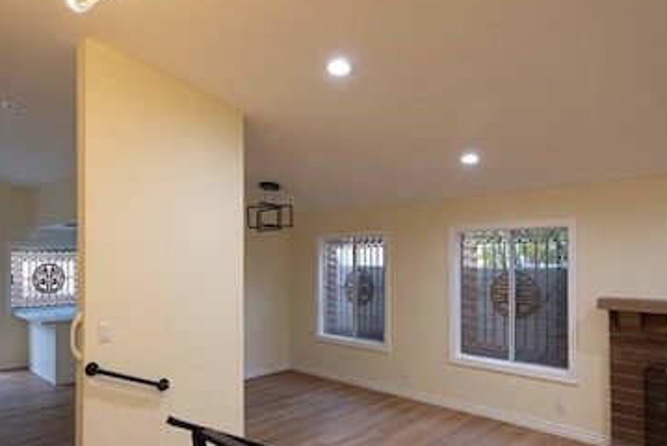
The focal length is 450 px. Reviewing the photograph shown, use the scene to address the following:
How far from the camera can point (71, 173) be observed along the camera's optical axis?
17.8ft

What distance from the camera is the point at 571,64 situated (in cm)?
256

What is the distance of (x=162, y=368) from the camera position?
2629 mm

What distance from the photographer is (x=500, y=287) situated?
497cm

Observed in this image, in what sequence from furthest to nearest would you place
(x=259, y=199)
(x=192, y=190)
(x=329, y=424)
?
(x=259, y=199) → (x=329, y=424) → (x=192, y=190)

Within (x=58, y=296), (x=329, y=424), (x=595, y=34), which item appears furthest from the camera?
(x=58, y=296)

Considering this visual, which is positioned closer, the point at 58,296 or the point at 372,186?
the point at 372,186

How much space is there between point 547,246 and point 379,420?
246cm

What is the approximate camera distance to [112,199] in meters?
2.44

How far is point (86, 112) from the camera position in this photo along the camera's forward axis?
7.77 ft

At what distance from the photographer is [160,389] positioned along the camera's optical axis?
2520 mm

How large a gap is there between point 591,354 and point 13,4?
5028 millimetres

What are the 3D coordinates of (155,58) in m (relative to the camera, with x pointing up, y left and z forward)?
(0.95, 1.06, 2.61)

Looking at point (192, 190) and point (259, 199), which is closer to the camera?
point (192, 190)

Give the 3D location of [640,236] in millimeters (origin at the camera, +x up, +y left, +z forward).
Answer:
(-144, -2632, 4173)

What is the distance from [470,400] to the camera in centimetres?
494

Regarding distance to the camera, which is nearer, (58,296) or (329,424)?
(329,424)

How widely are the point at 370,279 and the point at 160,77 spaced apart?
13.2ft

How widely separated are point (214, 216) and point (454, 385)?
352 centimetres

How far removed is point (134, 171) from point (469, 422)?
159 inches

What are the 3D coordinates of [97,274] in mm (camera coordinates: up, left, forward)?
(-286, 1310, 2345)

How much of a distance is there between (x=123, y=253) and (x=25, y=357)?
540 centimetres

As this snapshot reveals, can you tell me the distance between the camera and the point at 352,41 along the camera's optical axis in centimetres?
245
